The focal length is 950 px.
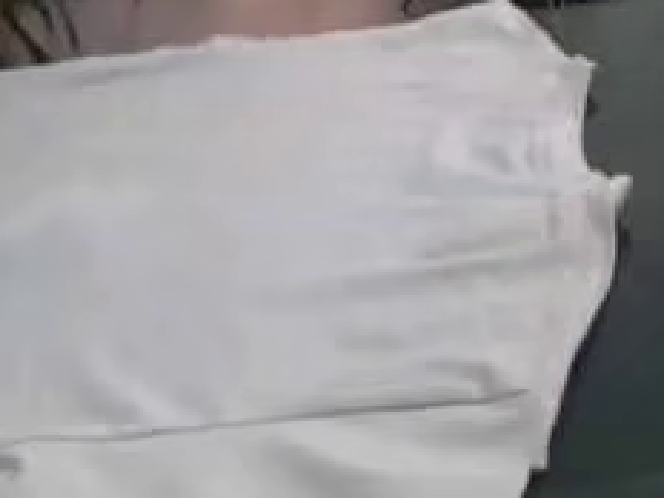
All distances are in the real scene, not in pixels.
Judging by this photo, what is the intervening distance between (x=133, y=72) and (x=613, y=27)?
0.331m

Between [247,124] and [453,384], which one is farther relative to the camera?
[247,124]

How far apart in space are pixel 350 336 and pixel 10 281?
0.616ft

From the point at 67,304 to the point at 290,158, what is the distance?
14.9 centimetres

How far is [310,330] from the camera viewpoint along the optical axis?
1.248 feet

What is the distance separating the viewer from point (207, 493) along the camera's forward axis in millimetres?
309

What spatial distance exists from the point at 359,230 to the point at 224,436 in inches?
5.54

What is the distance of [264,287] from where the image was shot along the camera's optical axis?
417 millimetres

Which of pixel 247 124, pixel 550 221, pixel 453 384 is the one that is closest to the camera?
pixel 453 384

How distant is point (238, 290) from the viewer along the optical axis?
1.374 feet

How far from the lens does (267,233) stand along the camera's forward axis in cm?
46.0

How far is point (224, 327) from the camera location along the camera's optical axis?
0.396 m

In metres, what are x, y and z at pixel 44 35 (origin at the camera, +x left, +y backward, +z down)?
(1.124, -4.009, -0.828)

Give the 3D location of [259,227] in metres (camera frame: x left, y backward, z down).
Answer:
(0.034, -0.465, -0.009)

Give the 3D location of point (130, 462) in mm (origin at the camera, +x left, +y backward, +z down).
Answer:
(70, -333, 75)

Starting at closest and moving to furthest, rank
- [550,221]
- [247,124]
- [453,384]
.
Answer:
1. [453,384]
2. [550,221]
3. [247,124]

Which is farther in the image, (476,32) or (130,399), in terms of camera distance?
(476,32)

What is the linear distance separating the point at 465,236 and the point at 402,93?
6.85 inches

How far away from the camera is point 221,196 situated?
504 millimetres

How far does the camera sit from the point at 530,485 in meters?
0.285

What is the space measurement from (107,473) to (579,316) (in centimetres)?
18.1

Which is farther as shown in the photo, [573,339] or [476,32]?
[476,32]

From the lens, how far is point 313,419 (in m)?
0.332
